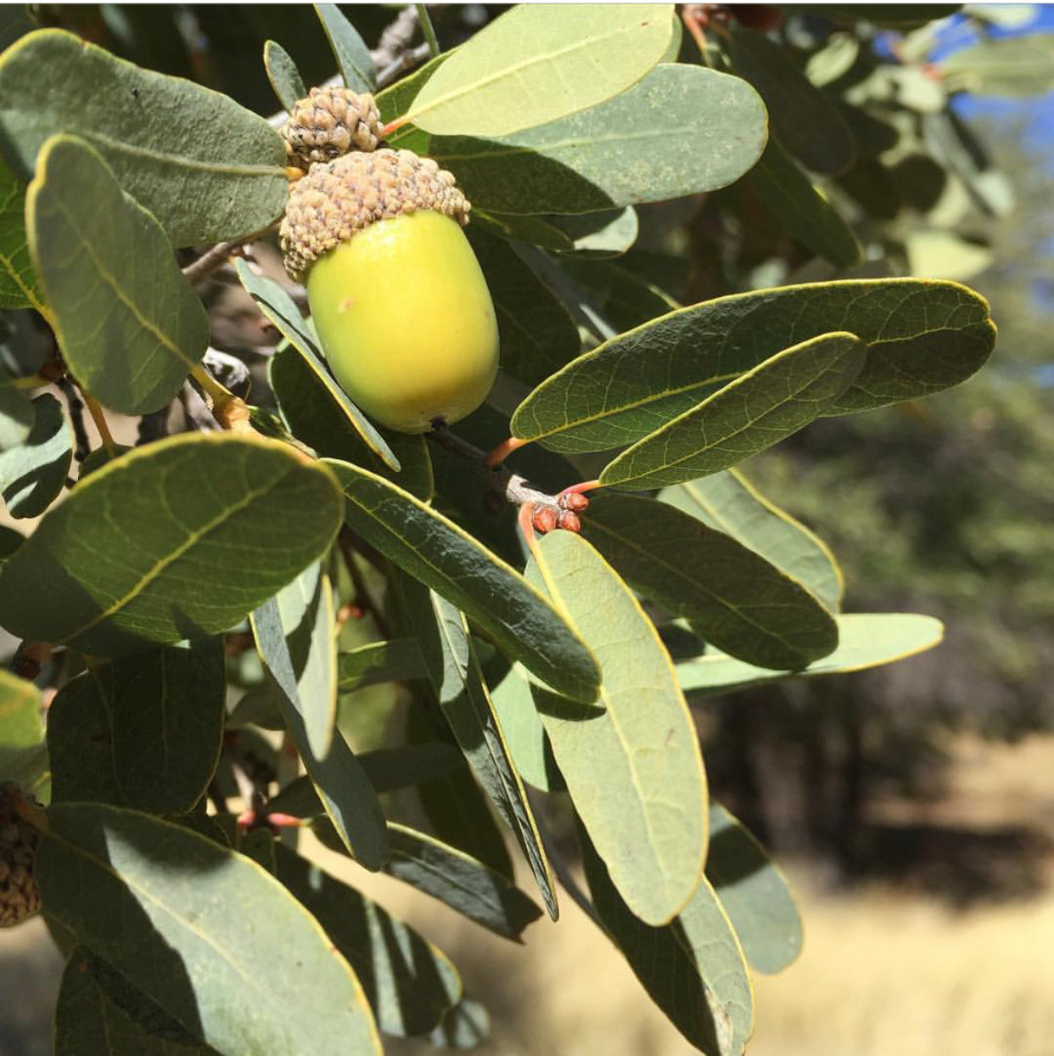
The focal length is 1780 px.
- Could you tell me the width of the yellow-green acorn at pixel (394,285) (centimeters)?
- approximately 1.3 centimeters
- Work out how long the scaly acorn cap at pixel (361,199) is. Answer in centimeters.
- approximately 1.3 centimeters
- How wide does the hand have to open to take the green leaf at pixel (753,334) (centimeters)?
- approximately 1.0 centimeters
